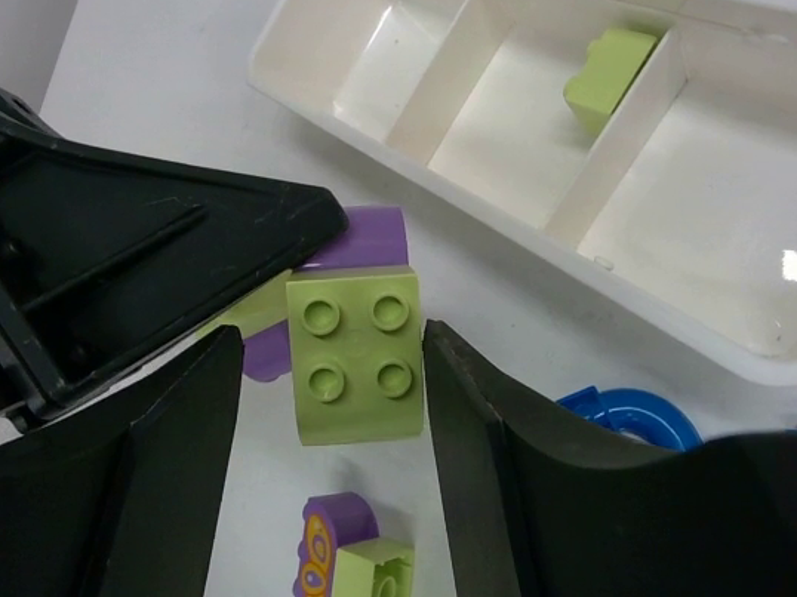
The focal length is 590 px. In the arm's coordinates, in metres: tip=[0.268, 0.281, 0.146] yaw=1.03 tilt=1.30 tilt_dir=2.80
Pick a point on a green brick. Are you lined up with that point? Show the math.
Green brick: at (354, 319)
Going straight down, the gripper lands at: (332, 336)
Offset right in the picture ~ 0.011 m
Offset up in the picture ~ 0.002 m
Picture right, in the arm's axes = (cos(yaw), sin(yaw)) = (cos(1.03), sin(1.03)) = (0.515, 0.857)
Picture up, in the arm's axes = (-sin(yaw), cos(yaw)) = (-0.857, 0.515)
Move = offset right * picture right + offset up * picture up = 0.011 * (0.515, 0.857) + 0.002 * (-0.857, 0.515) = (0.004, 0.010) m
Target = tip + move = (0.268, 0.281) + (0.004, 0.010) = (0.272, 0.291) m
Length of the move = sqrt(0.004**2 + 0.010**2) = 0.011 m
Lined up (within 0.02 m)? 0.011 < 0.02, so yes
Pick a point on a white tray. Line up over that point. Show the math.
White tray: at (726, 196)
Going straight down, the gripper lands at: (332, 336)
Offset right in the picture ~ 0.088 m
Offset up in the picture ~ 0.059 m
Picture right, in the arm's axes = (cos(yaw), sin(yaw)) = (cos(1.03), sin(1.03)) = (0.515, 0.857)
Picture up, in the arm's axes = (-sin(yaw), cos(yaw)) = (-0.857, 0.515)
Move = offset right * picture right + offset up * picture up = 0.088 * (0.515, 0.857) + 0.059 * (-0.857, 0.515) = (-0.005, 0.106) m
Target = tip + move = (0.268, 0.281) + (-0.005, 0.106) = (0.263, 0.387) m
Length of the move = sqrt((-0.005)**2 + 0.106**2) = 0.106 m
Lined up before moving (within 0.02 m)? 0.106 >= 0.02, so no
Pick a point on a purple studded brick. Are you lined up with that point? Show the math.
Purple studded brick: at (347, 516)
Going straight down, the gripper lands at: (332, 336)
Offset right in the picture ~ -0.078 m (measured in the arm's xy plane; from this camera angle, the point appears right of the landing spot)
Offset up in the picture ~ -0.049 m
Picture right, in the arm's axes = (cos(yaw), sin(yaw)) = (cos(1.03), sin(1.03)) = (0.515, 0.857)
Picture up, in the arm's axes = (-sin(yaw), cos(yaw)) = (-0.857, 0.515)
Move = offset right * picture right + offset up * picture up = -0.078 * (0.515, 0.857) + (-0.049) * (-0.857, 0.515) = (0.002, -0.092) m
Target = tip + move = (0.268, 0.281) + (0.002, -0.092) = (0.270, 0.189) m
Length of the move = sqrt(0.002**2 + (-0.092)**2) = 0.092 m
Lined up (within 0.02 m)? 0.092 >= 0.02, so no
